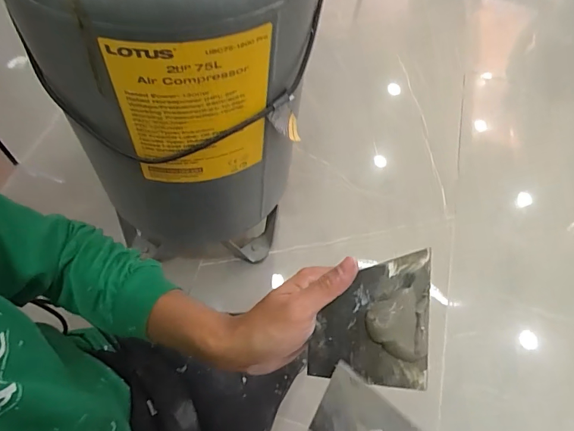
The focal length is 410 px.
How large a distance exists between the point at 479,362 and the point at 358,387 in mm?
728

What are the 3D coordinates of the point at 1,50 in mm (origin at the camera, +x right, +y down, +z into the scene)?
(-570, -329, 826)

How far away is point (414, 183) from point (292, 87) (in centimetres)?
70.4

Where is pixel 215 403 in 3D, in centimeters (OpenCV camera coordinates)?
(-11.0, 28.8, 63.0)

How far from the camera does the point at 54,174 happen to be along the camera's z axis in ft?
3.492

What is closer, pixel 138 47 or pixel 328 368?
pixel 328 368

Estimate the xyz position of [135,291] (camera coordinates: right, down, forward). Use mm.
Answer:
(-143, 72, 388)

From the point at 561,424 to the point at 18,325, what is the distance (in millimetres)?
1020

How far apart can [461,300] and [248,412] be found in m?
0.614

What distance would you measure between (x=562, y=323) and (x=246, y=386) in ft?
2.614

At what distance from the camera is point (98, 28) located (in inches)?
15.95

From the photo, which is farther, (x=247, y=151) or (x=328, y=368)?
(x=247, y=151)

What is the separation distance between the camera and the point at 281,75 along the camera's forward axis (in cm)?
54.8

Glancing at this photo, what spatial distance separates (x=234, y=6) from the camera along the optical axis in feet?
1.364

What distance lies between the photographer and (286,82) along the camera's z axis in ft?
1.855

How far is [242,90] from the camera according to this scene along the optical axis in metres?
0.507

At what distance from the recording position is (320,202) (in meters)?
1.122

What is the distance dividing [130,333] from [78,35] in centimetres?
30.8

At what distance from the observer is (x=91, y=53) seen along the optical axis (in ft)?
1.456

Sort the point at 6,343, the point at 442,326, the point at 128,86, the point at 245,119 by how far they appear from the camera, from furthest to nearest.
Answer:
1. the point at 442,326
2. the point at 245,119
3. the point at 128,86
4. the point at 6,343

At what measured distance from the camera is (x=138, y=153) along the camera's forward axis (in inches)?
22.24

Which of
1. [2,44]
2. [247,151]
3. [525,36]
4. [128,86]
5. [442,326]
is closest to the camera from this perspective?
[128,86]

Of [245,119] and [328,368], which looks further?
[245,119]
